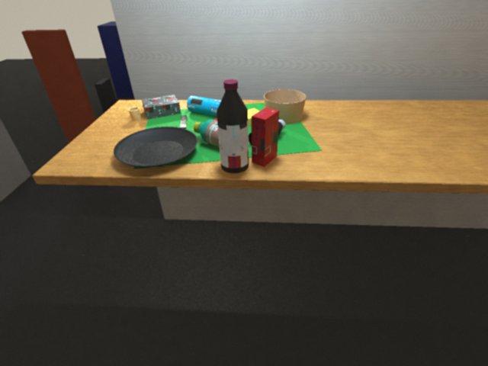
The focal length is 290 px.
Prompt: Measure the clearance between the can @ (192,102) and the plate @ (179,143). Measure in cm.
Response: 14.3

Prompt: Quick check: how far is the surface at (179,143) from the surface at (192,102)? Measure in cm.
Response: 21.8

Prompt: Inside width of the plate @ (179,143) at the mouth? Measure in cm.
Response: 21.1

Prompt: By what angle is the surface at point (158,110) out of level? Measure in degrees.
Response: 89

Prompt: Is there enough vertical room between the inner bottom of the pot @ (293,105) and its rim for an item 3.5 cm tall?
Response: Yes

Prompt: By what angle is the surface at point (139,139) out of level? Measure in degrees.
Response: 27

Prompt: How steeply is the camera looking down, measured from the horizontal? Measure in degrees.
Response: 36

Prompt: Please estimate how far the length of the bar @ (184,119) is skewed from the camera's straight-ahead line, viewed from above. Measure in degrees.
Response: 7

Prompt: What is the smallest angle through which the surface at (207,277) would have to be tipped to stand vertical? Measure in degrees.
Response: 90

